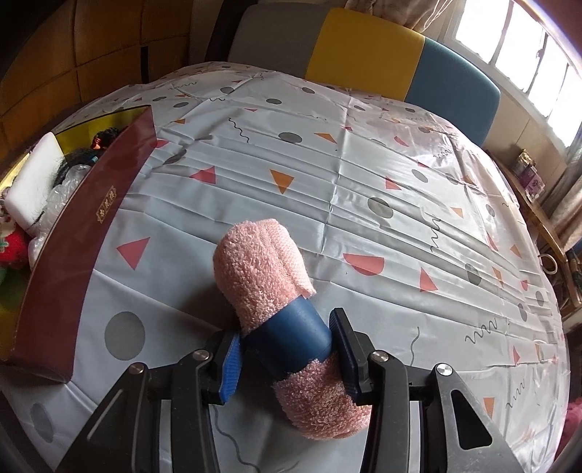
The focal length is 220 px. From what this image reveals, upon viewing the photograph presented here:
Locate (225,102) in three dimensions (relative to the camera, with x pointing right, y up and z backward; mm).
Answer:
(-110, 263, -311)

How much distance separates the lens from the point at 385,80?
566 millimetres

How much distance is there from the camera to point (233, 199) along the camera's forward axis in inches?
7.17

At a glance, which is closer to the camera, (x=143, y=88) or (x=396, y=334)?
(x=396, y=334)

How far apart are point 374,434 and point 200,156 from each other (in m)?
0.254

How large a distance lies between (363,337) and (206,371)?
72 millimetres

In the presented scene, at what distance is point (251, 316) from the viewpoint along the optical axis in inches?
3.83

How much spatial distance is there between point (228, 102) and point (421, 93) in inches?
27.53

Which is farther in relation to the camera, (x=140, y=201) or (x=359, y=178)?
(x=359, y=178)

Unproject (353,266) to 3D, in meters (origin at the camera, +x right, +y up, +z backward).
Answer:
(0.049, -0.009, -0.168)

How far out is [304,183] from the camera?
8.34 inches

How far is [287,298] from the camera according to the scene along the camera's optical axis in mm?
100

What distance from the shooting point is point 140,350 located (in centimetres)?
10.2

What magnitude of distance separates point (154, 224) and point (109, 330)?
0.289 feet

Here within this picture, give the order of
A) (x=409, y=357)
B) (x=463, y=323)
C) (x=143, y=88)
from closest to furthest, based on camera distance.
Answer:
1. (x=409, y=357)
2. (x=463, y=323)
3. (x=143, y=88)

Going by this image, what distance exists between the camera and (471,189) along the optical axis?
0.991 ft

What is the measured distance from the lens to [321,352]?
3.73 inches

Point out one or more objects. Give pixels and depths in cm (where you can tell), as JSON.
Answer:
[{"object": "patterned grey tablecloth", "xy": [363, 181], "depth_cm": 23.8}, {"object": "rolled pink towel", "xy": [254, 262], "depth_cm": 10.3}, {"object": "bright window", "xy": [527, 43]}]
